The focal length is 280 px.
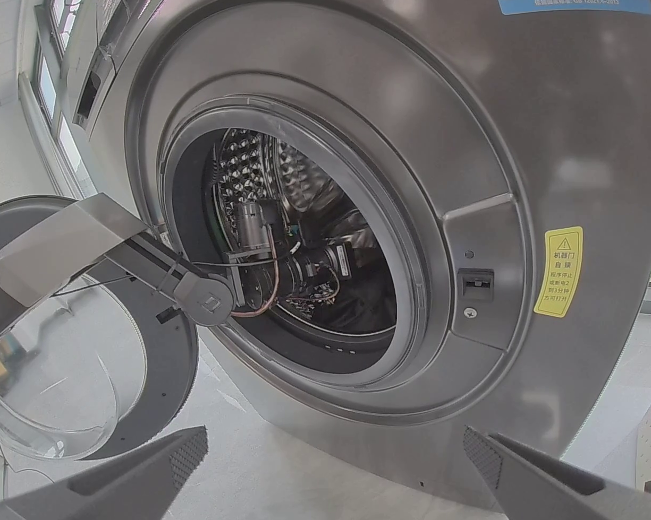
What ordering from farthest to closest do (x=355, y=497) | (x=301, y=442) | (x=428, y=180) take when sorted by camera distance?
(x=301, y=442), (x=355, y=497), (x=428, y=180)

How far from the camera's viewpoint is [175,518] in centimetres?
43.1

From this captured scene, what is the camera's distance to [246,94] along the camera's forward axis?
17.2 cm

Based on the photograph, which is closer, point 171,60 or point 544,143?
point 544,143

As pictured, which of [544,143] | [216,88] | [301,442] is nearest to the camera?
[544,143]

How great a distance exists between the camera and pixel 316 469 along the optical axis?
1.598 feet

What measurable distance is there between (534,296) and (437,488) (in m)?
0.406

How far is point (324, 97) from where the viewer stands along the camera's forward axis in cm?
14.8

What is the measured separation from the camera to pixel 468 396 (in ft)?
0.656

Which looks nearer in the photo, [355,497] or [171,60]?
[171,60]

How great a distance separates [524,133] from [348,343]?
31.5 centimetres

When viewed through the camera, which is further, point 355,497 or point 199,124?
point 355,497

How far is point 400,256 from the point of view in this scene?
0.174 meters

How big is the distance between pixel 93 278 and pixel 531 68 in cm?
47.2

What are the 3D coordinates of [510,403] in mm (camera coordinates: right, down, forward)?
(149, 111, 176)

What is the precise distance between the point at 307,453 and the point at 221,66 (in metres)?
0.671

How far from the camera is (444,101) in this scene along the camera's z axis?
11.4 cm

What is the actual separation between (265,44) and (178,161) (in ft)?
0.500

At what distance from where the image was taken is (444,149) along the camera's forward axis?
0.421 feet

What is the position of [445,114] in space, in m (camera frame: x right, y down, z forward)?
(0.056, -0.070, 0.118)

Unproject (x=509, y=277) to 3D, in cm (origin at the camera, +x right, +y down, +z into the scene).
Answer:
(10.4, 0.8, 13.8)

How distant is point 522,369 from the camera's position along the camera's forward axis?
0.157 m

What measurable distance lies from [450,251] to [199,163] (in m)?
0.269
